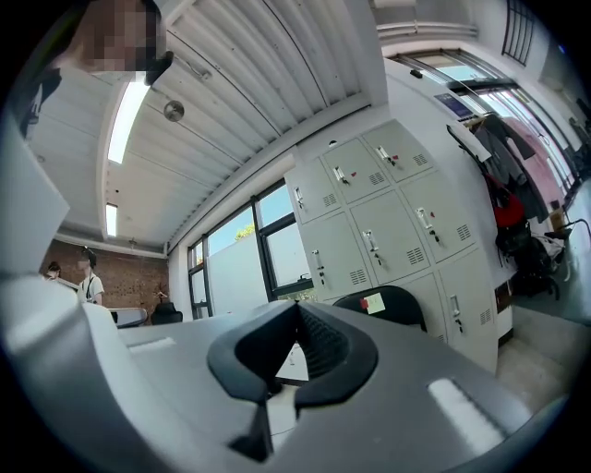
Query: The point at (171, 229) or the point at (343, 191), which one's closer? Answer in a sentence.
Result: It's the point at (343, 191).
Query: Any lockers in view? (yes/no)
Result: Yes
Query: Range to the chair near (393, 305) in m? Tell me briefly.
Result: Around 0.5 m.
